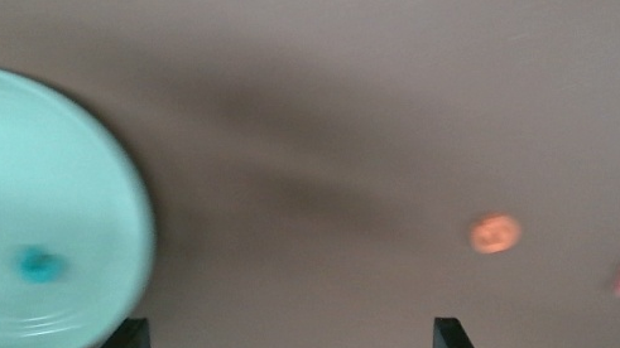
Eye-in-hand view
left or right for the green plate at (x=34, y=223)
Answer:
Going by the photo, left.
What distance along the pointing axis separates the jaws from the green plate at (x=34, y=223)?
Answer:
Looks like 0.145 meters.
